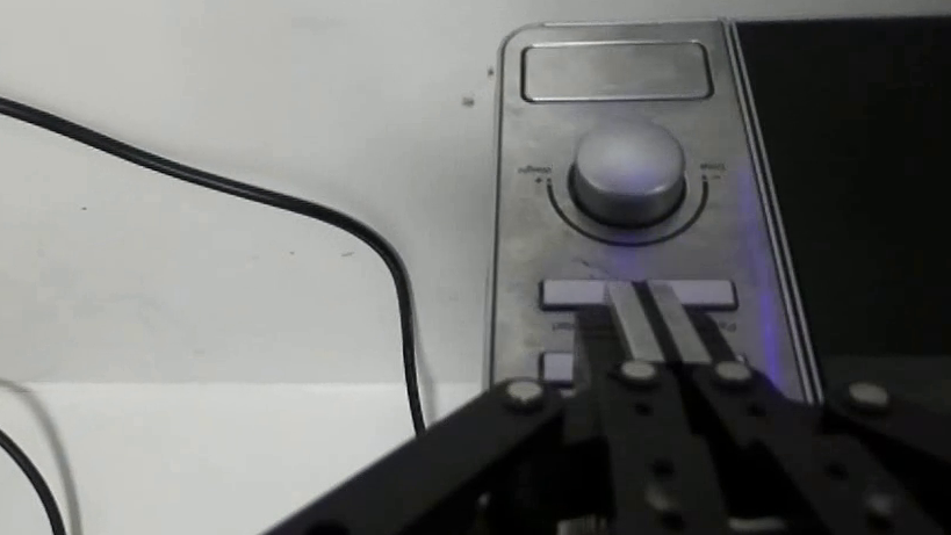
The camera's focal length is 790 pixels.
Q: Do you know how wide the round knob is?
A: Around 3.1 cm.
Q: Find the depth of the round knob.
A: Around 21.8 cm.
